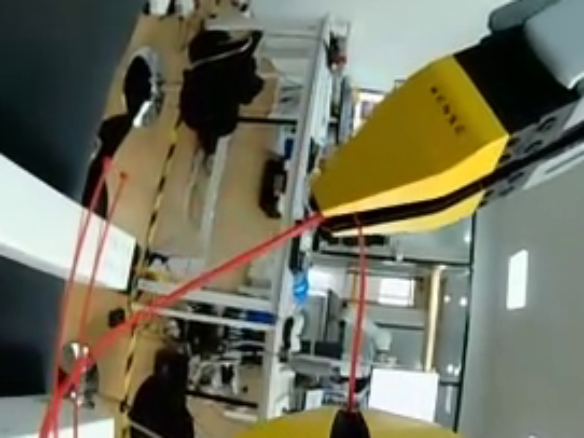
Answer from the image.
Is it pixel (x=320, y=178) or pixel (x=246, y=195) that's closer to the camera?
pixel (x=320, y=178)

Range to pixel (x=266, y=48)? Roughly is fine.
265 cm

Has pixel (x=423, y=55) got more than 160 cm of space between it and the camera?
yes

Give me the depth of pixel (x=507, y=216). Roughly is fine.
505 cm

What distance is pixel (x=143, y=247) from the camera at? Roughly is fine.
214 cm

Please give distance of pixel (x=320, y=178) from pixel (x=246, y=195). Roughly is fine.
358 cm

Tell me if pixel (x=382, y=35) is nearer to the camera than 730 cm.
yes

